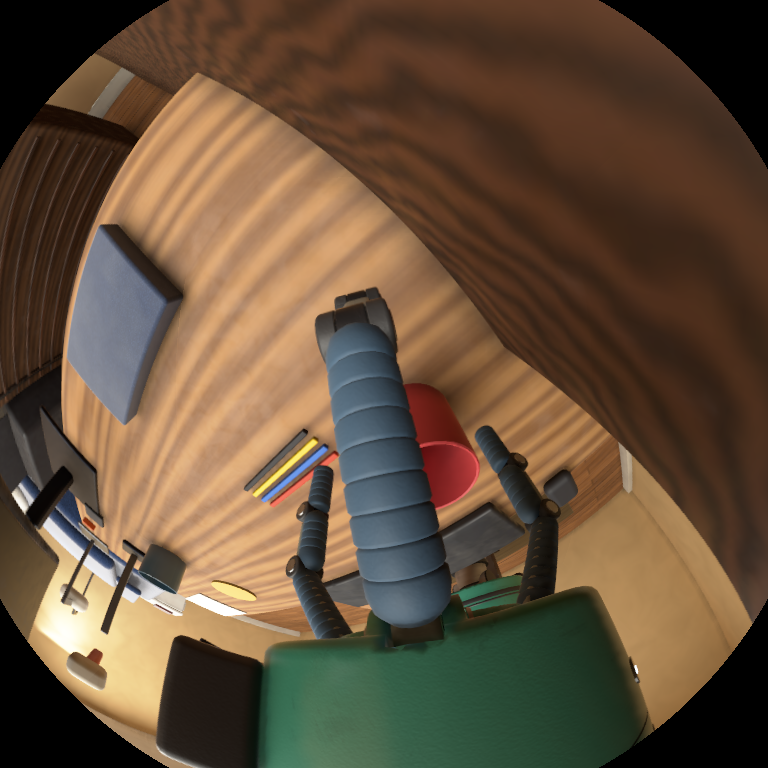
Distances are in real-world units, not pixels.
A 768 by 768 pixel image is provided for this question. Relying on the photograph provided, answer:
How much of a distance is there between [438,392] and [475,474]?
99 millimetres

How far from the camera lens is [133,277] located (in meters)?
0.17

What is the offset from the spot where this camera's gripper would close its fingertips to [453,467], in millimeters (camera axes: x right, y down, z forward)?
(66, 66, 85)

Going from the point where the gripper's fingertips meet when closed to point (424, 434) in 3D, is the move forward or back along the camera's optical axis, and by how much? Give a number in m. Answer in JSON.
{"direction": "forward", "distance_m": 0.029}

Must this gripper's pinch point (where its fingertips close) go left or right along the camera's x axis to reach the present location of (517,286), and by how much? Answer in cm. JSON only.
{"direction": "right", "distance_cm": 6.5}

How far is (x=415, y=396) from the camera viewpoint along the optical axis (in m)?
0.26

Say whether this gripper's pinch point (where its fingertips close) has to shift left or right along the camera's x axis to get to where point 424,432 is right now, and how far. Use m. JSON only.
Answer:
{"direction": "right", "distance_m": 0.026}

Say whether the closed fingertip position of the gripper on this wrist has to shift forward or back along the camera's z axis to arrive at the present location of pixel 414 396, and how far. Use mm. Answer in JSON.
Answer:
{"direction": "forward", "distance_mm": 83}

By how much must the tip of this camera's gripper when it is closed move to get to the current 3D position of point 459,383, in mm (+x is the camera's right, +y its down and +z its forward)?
(79, -21, 114)

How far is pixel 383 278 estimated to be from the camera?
0.23 metres

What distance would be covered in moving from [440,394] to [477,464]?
0.09m

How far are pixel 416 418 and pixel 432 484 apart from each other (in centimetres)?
8.7

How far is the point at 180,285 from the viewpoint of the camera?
0.693 ft

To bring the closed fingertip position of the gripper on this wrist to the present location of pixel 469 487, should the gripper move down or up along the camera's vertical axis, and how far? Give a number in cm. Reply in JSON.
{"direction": "down", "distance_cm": 7.5}

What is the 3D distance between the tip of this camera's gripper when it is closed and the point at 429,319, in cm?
12.2

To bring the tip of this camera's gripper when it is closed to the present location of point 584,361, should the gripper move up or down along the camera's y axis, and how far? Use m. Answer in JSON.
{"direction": "up", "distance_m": 0.032}

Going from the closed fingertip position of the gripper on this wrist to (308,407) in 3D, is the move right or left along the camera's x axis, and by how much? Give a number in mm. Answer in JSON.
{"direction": "left", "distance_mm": 90}

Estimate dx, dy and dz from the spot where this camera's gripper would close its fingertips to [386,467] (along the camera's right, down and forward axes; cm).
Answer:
(-0.6, -0.7, -13.4)

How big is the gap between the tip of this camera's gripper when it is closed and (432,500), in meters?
0.12

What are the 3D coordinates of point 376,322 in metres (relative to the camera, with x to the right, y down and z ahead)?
(-0.002, -0.014, 0.058)
